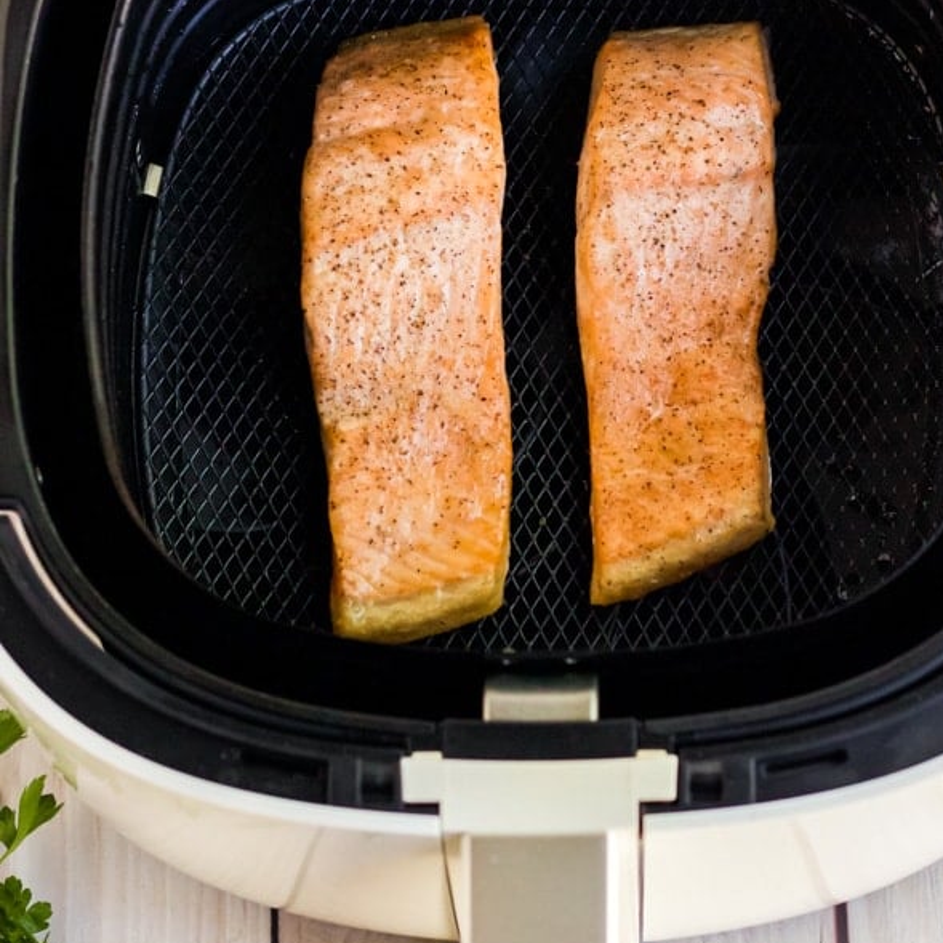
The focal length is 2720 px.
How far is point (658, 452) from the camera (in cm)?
76.1
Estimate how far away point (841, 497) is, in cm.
74.6
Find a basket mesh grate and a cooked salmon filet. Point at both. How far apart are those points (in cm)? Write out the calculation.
Basket mesh grate: at (817, 321), depth ≈ 77.6 cm
Cooked salmon filet: at (410, 329), depth ≈ 77.4 cm
Difference across the image ≈ 11.6 cm
Depth difference = 77.6 − 77.4 = 0.2 cm
Distance = √(difference across the image² + depth difference²) = √(11.6² + 0.2²) = 11.6 cm
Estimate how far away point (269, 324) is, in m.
0.784
